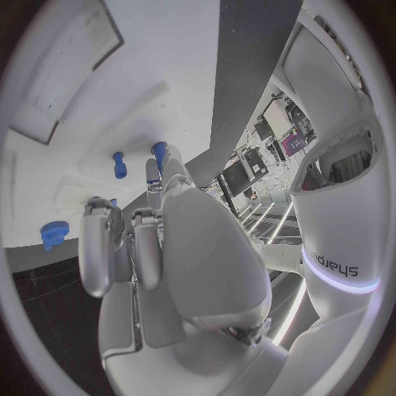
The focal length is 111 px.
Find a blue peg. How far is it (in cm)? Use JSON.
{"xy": [120, 165], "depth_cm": 9.7}
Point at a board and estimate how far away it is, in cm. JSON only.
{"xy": [144, 126], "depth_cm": 9.5}
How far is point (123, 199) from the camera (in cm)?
19.8
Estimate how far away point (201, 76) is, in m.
0.082
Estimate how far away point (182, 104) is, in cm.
10.0
